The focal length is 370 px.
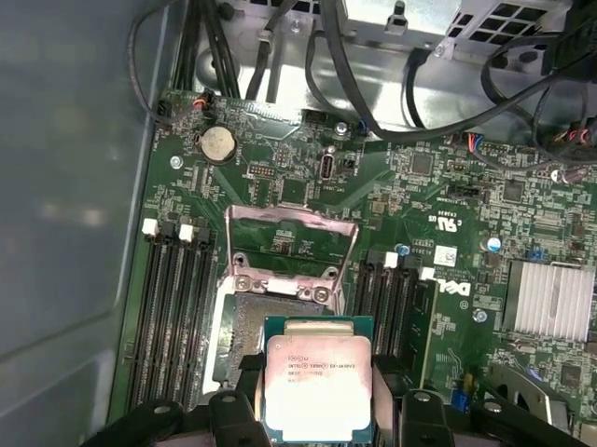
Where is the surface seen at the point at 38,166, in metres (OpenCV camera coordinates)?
(-0.094, -0.022, 0.132)

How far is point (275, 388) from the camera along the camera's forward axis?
143 mm

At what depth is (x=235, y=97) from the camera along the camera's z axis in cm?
23.4

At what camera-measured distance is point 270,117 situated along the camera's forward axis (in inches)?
8.84

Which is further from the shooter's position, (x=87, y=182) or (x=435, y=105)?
(x=435, y=105)

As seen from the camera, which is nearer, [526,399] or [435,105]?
[526,399]

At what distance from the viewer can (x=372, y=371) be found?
0.14 m

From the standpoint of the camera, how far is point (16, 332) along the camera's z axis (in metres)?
0.14

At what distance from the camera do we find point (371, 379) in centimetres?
14.5

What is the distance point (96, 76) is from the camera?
0.519 ft

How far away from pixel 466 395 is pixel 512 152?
0.15 metres

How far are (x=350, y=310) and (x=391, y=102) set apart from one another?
0.14m

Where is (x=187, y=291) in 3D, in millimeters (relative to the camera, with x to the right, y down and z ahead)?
(-66, 38, 219)

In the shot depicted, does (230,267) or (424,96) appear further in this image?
(424,96)

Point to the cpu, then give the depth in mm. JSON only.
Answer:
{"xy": [317, 392], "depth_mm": 144}

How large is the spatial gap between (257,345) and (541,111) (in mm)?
236

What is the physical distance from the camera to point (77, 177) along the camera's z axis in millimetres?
157

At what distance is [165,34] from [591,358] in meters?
0.33
